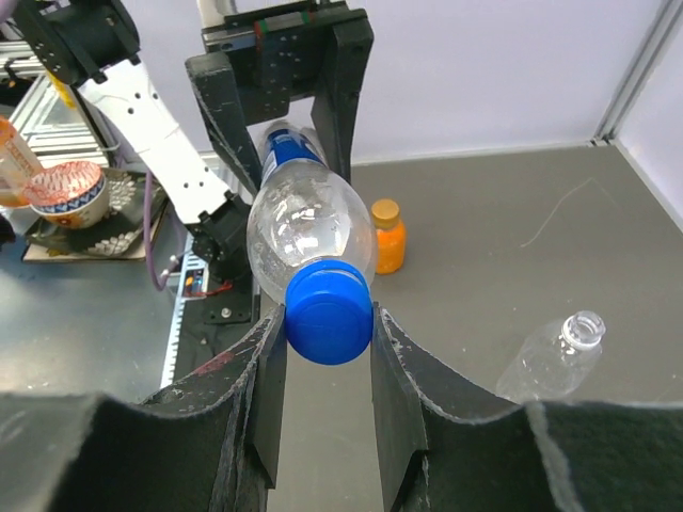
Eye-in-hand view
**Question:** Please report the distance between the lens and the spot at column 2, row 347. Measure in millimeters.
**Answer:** 598 millimeters

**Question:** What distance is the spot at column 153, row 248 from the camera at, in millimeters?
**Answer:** 683 millimeters

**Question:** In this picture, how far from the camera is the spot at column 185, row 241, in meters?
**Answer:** 0.713 meters

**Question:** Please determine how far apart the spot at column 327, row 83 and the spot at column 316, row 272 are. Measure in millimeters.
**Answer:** 158 millimeters

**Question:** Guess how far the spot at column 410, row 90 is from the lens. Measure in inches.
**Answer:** 31.0 inches

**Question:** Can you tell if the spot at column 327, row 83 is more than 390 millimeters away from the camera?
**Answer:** no

